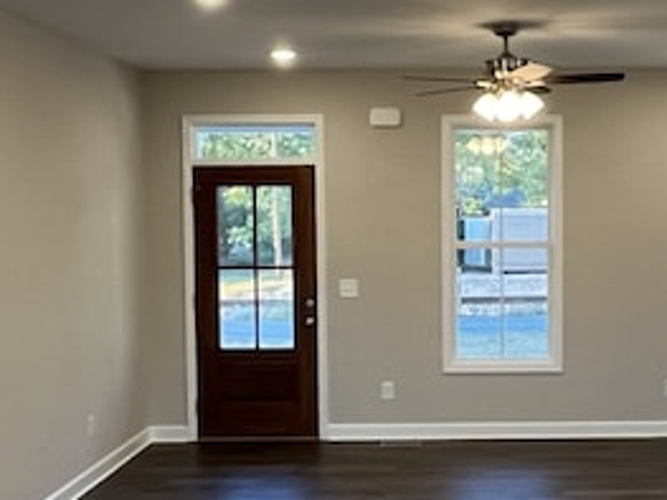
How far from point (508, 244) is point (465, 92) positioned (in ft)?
3.75

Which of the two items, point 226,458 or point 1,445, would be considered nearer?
point 1,445

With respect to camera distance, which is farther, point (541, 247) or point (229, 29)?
point (541, 247)

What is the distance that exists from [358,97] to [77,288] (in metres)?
2.34

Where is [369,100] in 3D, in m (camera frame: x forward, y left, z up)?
(6.89, -0.27, 1.07)

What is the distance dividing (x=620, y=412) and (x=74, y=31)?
14.4 ft

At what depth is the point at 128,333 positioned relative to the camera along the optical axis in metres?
6.80

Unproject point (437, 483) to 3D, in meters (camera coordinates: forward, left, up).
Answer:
(5.77, -0.64, -1.42)

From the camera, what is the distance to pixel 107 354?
6406mm

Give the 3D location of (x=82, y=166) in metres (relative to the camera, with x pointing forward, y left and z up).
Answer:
(6.00, 1.45, 0.49)

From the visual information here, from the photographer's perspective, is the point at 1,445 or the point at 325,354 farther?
the point at 325,354

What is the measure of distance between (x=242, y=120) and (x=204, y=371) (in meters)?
1.84

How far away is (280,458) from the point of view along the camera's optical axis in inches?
260

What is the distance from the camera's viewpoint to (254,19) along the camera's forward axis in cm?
508

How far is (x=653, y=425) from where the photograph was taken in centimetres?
673

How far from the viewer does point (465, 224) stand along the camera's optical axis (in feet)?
22.8

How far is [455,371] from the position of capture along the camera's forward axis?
693 cm

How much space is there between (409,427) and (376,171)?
6.17ft

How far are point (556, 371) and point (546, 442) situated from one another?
518mm

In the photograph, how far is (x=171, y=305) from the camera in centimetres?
719

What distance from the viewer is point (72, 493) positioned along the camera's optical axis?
5.80 metres
